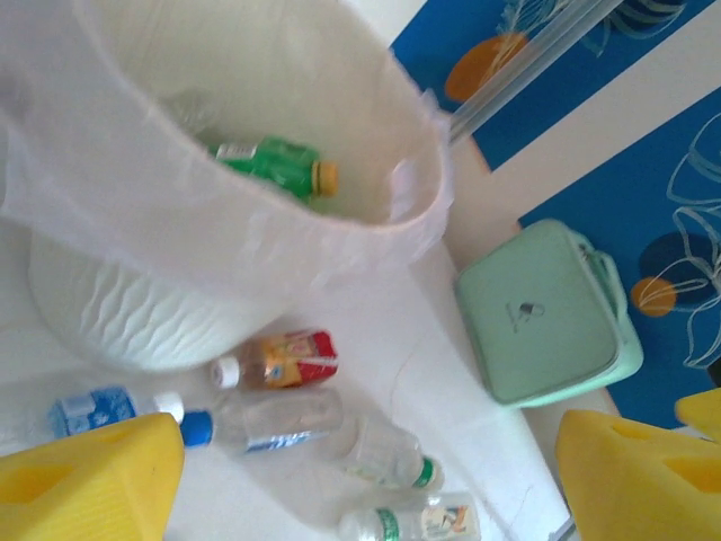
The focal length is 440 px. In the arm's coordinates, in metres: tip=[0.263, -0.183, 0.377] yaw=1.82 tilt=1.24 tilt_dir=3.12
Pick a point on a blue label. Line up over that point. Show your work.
Blue label: pixel (79, 414)
Where the gripper would land: below the picture
Error right in the picture ≈ -0.032 m
Error up in the picture ≈ 0.092 m
Picture right, in the arm's axes = (cos(yaw), sin(yaw)) = (cos(1.82), sin(1.82)) = (-0.247, 0.969)
Picture up, in the arm's axes = (-sin(yaw), cos(yaw)) = (-0.969, -0.247)
Move = error right · picture right + error up · picture up = -0.032 · (-0.247, 0.969) + 0.092 · (-0.969, -0.247) = (-0.081, -0.054) m
Target = tip + move = (0.263, -0.183) + (-0.081, -0.054) = (0.182, -0.237) m
Length of the move = √((-0.081)² + (-0.054)²) = 0.097 m
Already lined up (within 0.02 m)? 0.097 ≥ 0.02, so no
